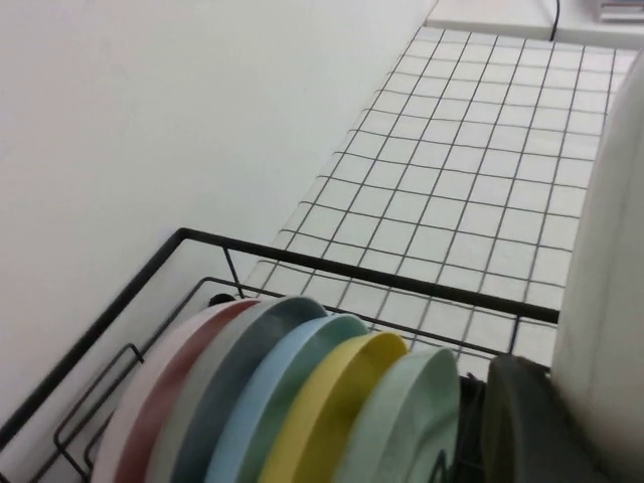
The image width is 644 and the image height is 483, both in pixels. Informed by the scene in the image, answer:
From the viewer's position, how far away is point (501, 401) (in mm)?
102

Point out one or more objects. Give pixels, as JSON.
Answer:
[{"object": "plate", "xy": [614, 253]}]

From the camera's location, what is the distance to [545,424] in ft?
0.288

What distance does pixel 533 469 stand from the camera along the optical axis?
0.252 ft

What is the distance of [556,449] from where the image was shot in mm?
82

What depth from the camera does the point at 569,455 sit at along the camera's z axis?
8.0cm

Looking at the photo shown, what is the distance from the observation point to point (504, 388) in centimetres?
10.1
